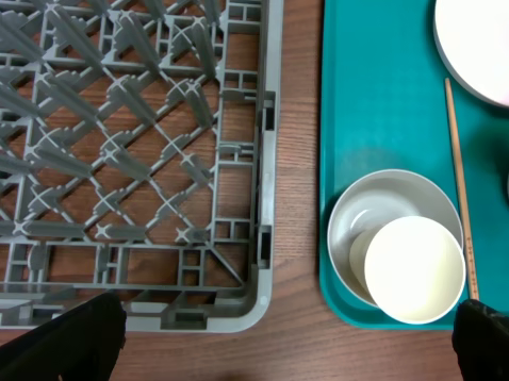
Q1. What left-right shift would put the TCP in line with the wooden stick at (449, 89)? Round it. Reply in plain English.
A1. Around 0.17 m right.

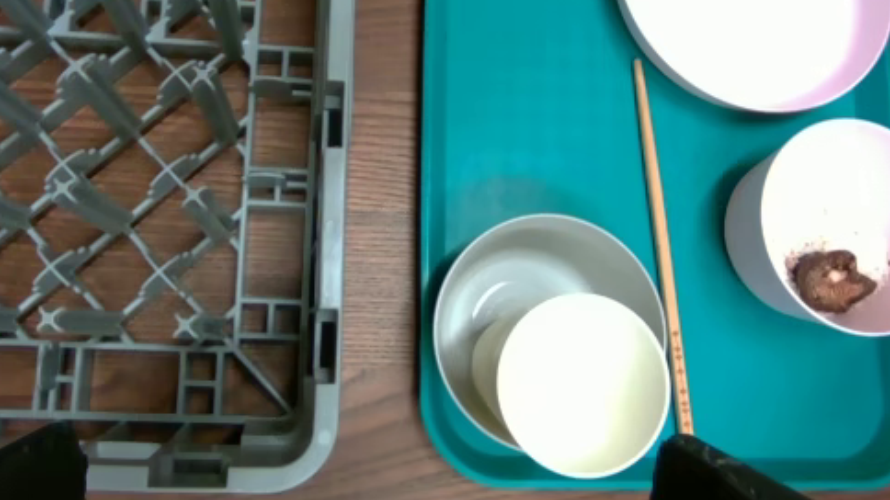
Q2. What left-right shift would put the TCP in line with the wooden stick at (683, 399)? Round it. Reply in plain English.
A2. Around 0.18 m right.

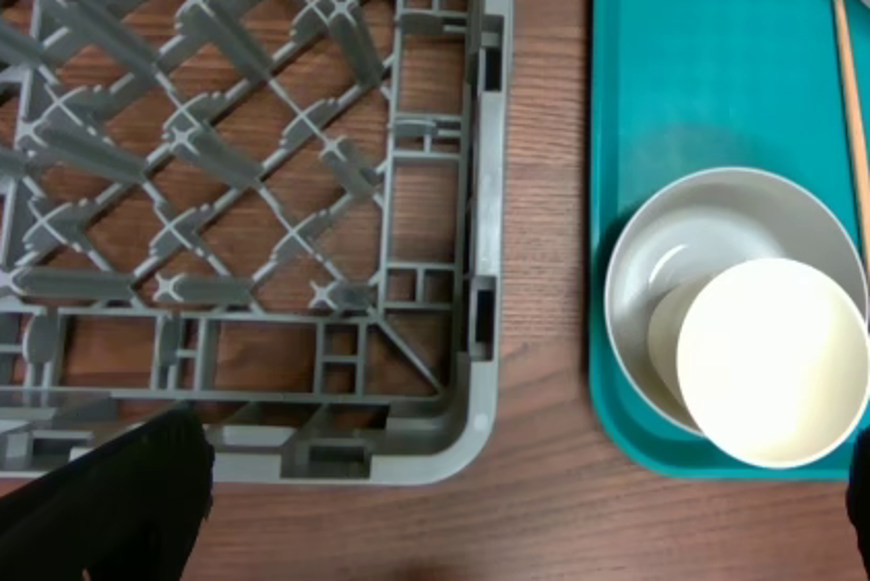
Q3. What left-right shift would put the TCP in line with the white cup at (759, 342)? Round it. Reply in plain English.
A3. Around 0.08 m right.

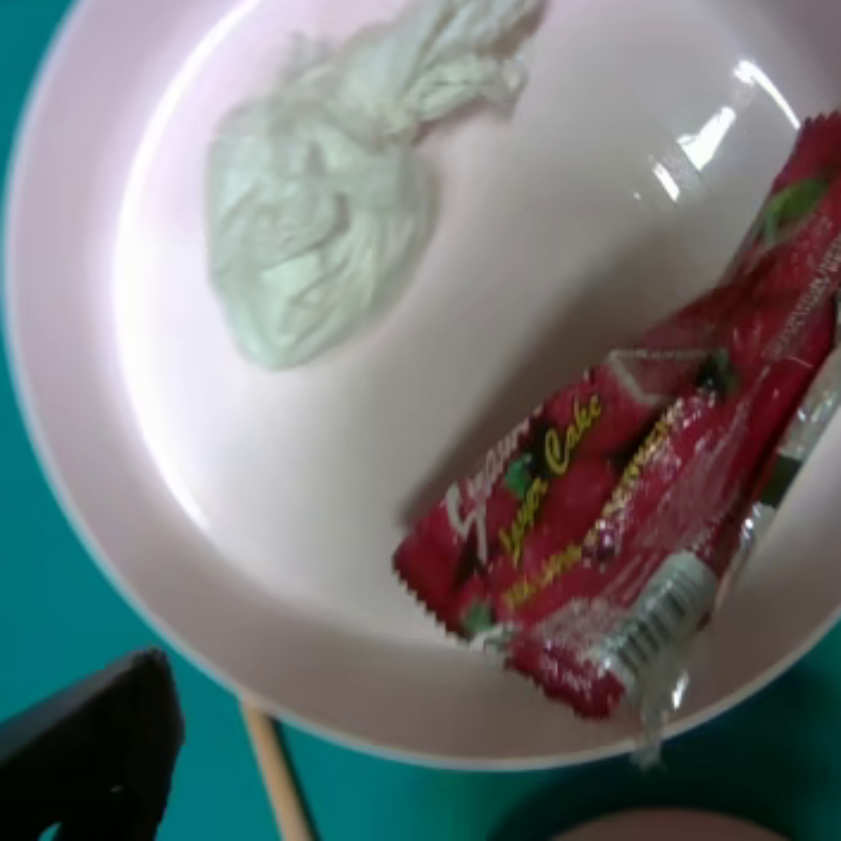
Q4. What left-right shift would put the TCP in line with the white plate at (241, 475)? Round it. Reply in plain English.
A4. Around 0.06 m left.

